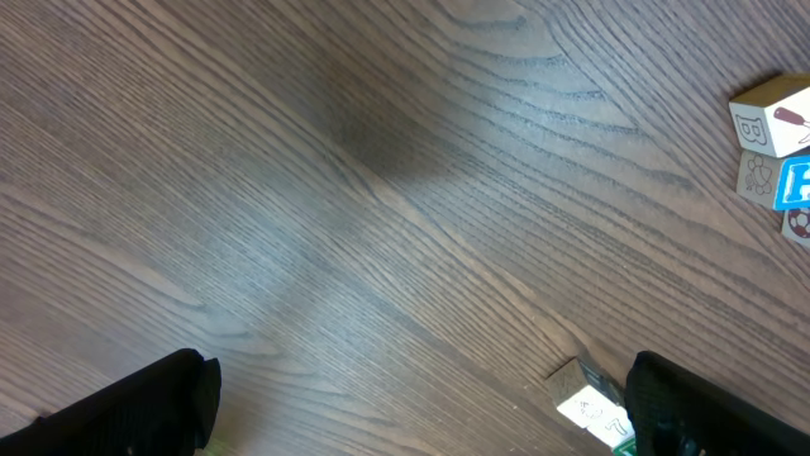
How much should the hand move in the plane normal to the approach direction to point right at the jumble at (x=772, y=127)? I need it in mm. Right by 189 millimeters, up by 27 millimeters.
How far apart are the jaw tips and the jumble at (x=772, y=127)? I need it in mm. Approx. 237 millimeters.
